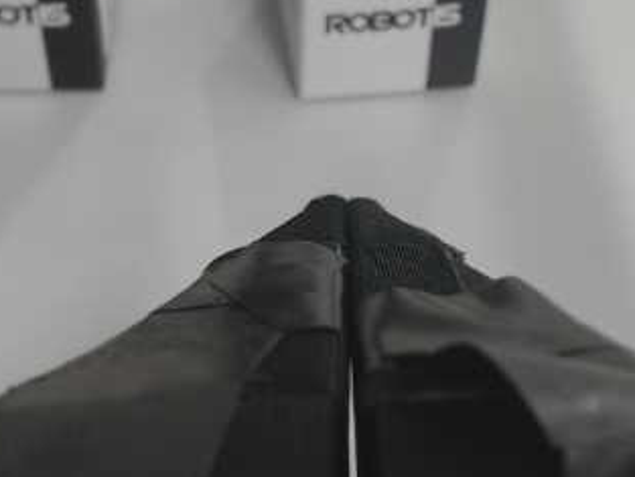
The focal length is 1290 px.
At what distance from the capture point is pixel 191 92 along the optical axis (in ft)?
1.14

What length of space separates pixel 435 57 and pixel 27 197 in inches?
4.41

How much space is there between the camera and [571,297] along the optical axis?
0.982ft

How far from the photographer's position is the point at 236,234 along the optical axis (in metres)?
0.31

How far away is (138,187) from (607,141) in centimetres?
12.3

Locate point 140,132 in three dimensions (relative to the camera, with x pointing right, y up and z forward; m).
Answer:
(-0.046, 0.027, 0.336)

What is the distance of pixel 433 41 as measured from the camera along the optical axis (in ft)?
1.11

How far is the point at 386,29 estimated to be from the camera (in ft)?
1.10

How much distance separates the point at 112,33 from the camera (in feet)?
1.18

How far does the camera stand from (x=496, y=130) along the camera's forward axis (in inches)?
13.40

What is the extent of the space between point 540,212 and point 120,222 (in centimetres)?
10.3

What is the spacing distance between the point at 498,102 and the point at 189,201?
9.0 centimetres

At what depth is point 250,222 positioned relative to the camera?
1.033 feet

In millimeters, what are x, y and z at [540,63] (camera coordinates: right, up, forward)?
(63, 49, 360)

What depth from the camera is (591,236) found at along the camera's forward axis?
0.31m

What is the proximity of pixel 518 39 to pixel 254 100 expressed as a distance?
8.0cm

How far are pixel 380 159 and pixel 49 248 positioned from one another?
0.09 meters

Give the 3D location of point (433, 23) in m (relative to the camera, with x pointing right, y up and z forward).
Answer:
(0.030, 0.056, 0.335)
